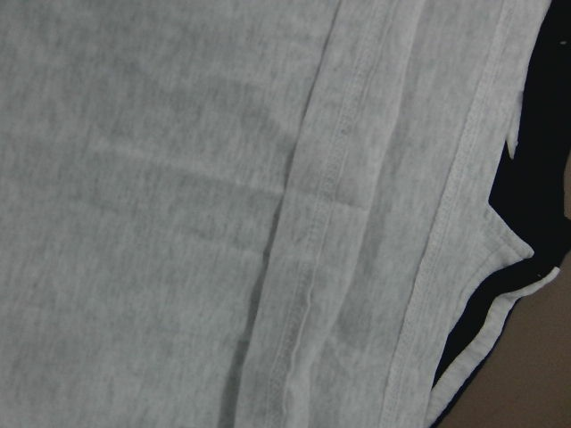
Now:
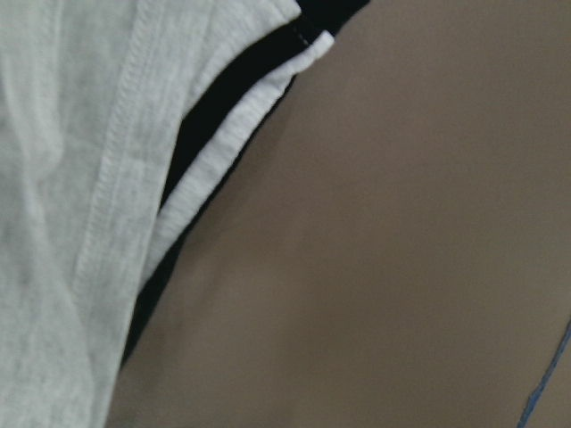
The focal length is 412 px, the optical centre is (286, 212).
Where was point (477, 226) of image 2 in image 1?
out of view
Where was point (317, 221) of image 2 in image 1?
out of view
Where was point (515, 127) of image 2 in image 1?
out of view
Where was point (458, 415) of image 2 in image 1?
out of view
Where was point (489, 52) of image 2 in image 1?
out of view
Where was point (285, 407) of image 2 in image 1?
out of view
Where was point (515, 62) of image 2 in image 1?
out of view
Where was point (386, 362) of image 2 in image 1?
out of view
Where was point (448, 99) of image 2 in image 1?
out of view
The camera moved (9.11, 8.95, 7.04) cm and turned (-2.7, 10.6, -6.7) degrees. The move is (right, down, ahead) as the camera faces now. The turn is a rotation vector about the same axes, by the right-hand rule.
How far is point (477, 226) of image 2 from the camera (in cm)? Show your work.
Same point in image 1: out of view, so can't triangulate
Depth: about 20.7 cm
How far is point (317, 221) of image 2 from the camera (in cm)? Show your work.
Same point in image 1: out of view, so can't triangulate
Depth: about 17.4 cm
